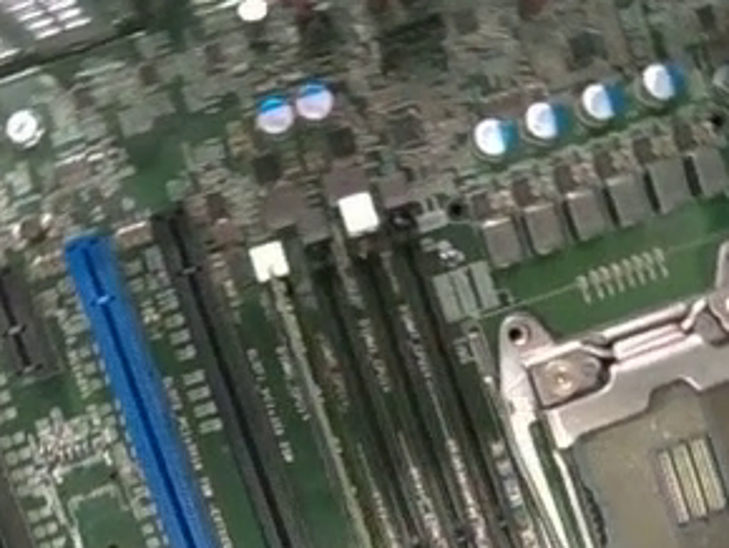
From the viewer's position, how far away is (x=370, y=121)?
0.783 ft

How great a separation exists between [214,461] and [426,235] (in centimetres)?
7.4

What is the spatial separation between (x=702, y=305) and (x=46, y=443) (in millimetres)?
159

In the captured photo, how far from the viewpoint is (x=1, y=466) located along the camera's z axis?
22.9 centimetres

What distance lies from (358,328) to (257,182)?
4.2cm

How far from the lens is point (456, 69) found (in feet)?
0.786

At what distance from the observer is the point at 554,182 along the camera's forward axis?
238 mm

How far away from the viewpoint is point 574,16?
24.1 centimetres

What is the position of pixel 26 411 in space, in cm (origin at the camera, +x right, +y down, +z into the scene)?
(-8.0, 3.2, 23.3)

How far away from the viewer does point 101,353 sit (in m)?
0.226

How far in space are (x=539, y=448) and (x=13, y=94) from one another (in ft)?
0.489

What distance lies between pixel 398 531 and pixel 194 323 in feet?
0.225

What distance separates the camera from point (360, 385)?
0.763 ft

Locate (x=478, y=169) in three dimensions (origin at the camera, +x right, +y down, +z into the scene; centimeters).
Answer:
(2.7, -2.4, 23.9)

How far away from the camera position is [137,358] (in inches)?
8.81

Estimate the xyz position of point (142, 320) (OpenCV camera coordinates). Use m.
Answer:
(-0.052, 0.011, 0.234)

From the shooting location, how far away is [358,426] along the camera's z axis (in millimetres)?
233

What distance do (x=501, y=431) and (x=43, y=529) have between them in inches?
4.38
